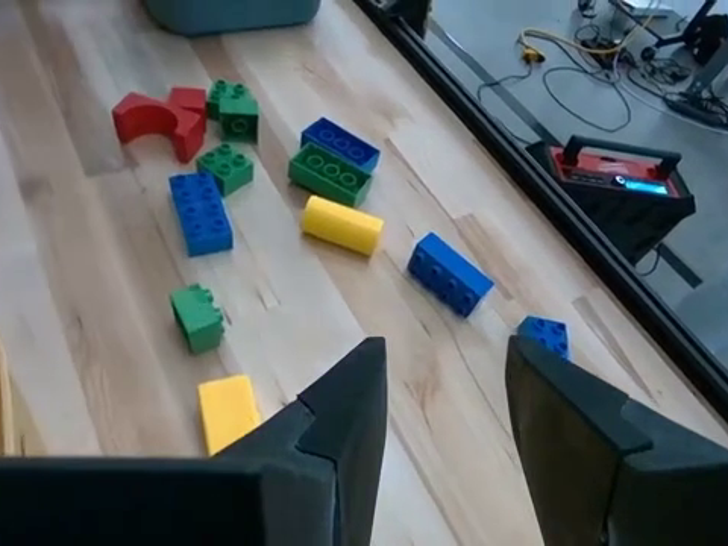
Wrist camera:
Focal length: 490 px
Q: In a horizontally mirrored copy of this shot, the green block at column 320, row 172 sits on which side of the blue block at column 439, row 266, right or left?
A: right
Q: Imagine a barrier running down the left edge of the frame. Which would be nearer to it sideways, the blue block at column 439, row 266 or the green block at column 320, row 172?
A: the green block
